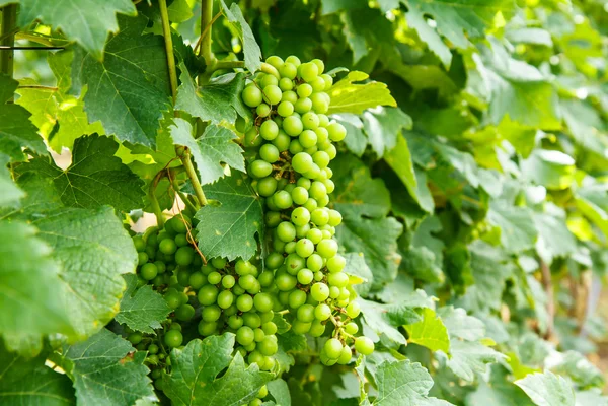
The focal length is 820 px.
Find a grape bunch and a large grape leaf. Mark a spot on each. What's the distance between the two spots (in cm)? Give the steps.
Grape bunch: at (303, 202), depth: about 57.1 cm
Large grape leaf: at (126, 83), depth: about 54.5 cm
Offset in the image plane: about 14.2 cm
Depth offset = 57.1 - 54.5 = 2.6 cm
Straight-line distance = sqrt(offset in the image plane^2 + depth offset^2) = sqrt(14.2^2 + 2.6^2) = 14.4 cm
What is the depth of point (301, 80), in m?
0.591
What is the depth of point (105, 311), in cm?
47.2
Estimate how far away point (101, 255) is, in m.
0.482
